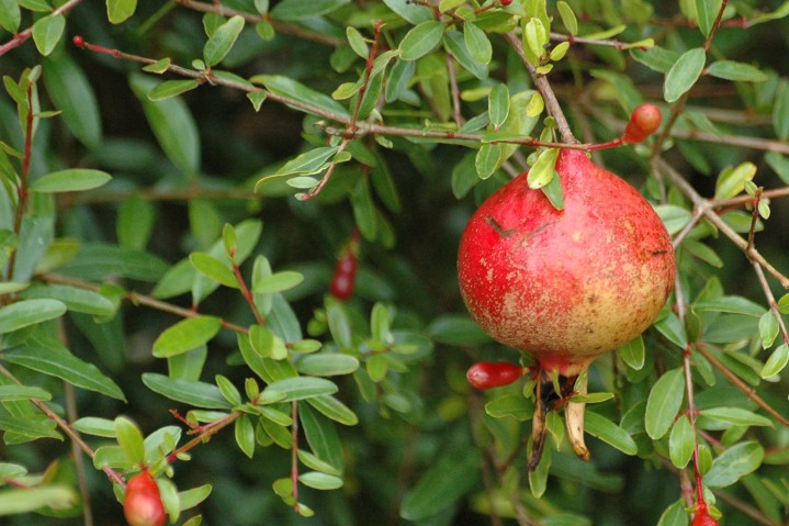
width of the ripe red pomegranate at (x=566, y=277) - 0.047 meters
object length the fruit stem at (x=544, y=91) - 0.028 meters
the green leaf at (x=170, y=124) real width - 0.012 meters
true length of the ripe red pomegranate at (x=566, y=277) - 0.069 meters
